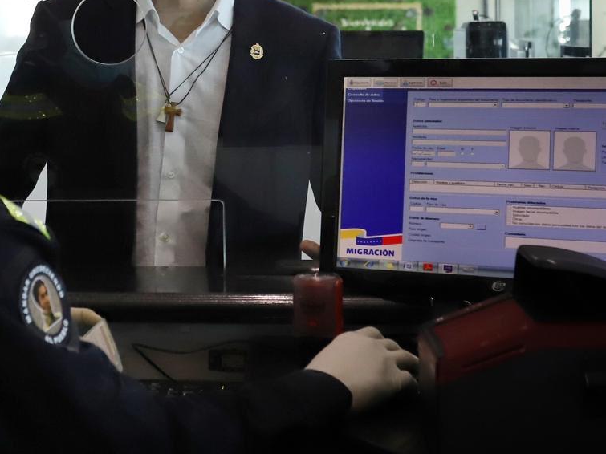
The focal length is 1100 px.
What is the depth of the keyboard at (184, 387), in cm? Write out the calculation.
Edges: (144, 384), (240, 387)
Real size ~ 12.4 cm
Apparent size = sqrt((240 - 144)**2 + (387 - 384)**2) = 96 px
Distance = focal length * real size / apparent size = 1100 * 12.4 / 96 = 142.1 cm
